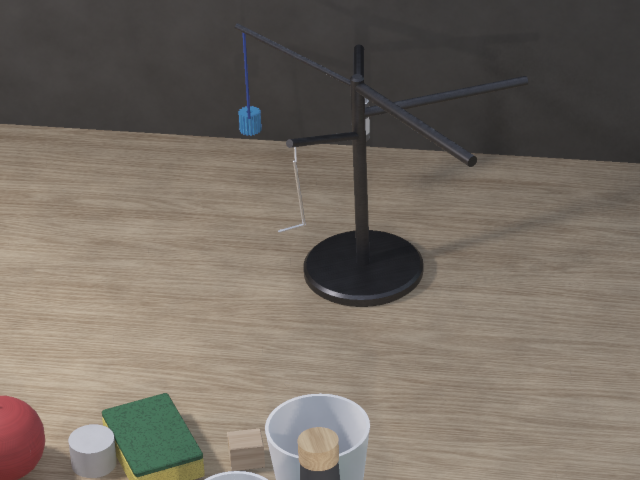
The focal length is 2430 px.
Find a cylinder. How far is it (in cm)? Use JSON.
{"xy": [92, 451], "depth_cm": 220.6}
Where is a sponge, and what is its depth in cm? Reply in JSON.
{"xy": [154, 440], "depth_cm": 221.8}
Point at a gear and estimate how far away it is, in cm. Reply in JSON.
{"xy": [250, 123], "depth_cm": 241.4}
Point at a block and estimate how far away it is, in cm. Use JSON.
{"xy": [246, 449], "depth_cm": 220.8}
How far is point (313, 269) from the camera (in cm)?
245.6
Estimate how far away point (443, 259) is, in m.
2.486
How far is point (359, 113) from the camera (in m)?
2.355
